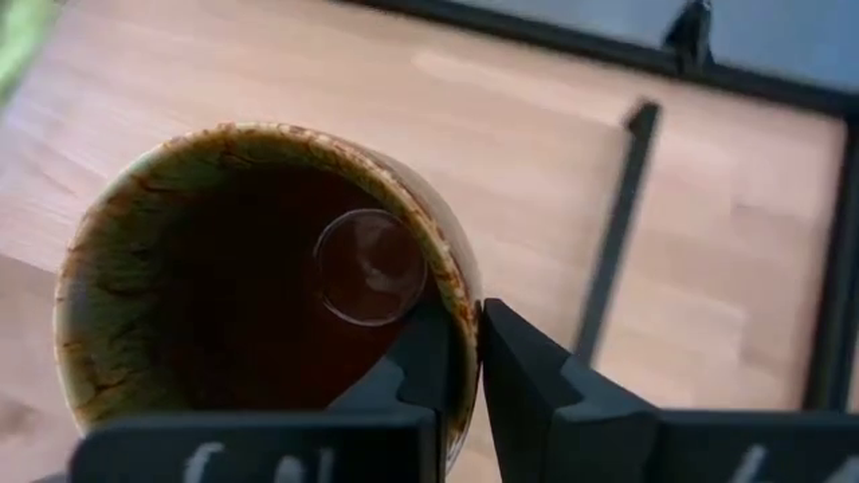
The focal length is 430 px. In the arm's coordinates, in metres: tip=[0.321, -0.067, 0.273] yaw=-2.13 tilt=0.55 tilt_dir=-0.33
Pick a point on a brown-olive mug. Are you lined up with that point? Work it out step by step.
Brown-olive mug: pixel (257, 283)
Going straight down, the gripper lands at: (486, 319)
Error right in the picture ≈ -0.074 m
Error up in the picture ≈ 0.011 m
Picture right, in the arm's axes = (cos(yaw), sin(yaw)) = (cos(-2.13), sin(-2.13)) = (-0.531, -0.848)
Picture up, in the arm's axes = (-sin(yaw), cos(yaw)) = (0.848, -0.531)
Move = error right × picture right + error up × picture up = -0.074 × (-0.531, -0.848) + 0.011 × (0.848, -0.531) = (0.049, 0.057) m
Target = tip + move = (0.321, -0.067) + (0.049, 0.057) = (0.370, -0.010) m
Length of the move = √(0.049² + 0.057²) = 0.075 m
Lined up (within 0.02 m)? 0.075 ≥ 0.02, so no
